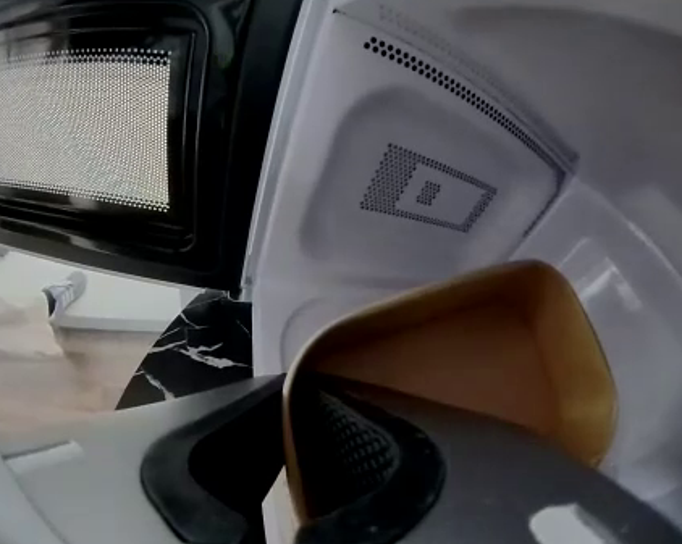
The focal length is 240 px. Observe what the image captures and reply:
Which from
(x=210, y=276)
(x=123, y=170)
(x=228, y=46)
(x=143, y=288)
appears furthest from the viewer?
(x=143, y=288)

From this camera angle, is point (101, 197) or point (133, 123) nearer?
point (133, 123)

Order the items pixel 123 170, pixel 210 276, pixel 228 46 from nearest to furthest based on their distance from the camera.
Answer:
pixel 228 46, pixel 123 170, pixel 210 276

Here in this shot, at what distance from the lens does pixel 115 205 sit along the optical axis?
0.129 m

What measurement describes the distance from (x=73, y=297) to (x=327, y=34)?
3.430 ft

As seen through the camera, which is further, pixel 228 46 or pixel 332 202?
pixel 332 202

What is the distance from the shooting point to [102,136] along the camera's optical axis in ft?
0.310

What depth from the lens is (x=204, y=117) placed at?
102mm

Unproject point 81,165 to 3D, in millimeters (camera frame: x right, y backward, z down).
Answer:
(-173, -101, -73)

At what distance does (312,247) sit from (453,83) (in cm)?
13.8

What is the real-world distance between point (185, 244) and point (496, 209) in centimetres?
28.8

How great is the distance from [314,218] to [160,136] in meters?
0.112

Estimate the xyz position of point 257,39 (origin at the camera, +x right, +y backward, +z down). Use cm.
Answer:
(-3.3, -7.9, -10.5)

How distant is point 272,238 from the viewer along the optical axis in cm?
15.6

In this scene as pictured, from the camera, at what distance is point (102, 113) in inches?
3.37

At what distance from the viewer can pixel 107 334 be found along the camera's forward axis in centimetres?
62.1

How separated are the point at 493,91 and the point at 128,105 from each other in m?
0.215

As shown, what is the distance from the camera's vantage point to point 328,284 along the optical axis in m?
0.205

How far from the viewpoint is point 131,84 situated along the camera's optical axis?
8.2 centimetres

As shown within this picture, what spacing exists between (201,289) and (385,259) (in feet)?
0.551

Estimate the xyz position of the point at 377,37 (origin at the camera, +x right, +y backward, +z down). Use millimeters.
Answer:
(20, -82, -101)

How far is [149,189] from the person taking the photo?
12.9cm

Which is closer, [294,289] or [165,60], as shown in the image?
[165,60]
